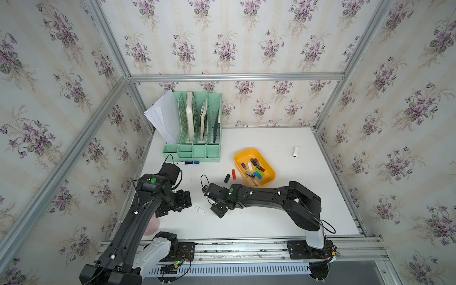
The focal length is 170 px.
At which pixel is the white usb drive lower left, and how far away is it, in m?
(201, 210), 0.860 m
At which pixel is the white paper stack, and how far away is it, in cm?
(164, 114), 97.2 cm
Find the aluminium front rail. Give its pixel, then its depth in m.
(373, 249), 0.784 m
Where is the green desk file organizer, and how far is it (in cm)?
(200, 135), 112.6 cm
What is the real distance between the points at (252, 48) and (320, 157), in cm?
75.5
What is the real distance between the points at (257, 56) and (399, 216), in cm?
94.9
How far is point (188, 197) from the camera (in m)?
0.675
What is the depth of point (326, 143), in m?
1.196
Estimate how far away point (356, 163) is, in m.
0.925
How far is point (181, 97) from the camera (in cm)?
105.1
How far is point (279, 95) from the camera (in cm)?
109.8
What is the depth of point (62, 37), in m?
0.602
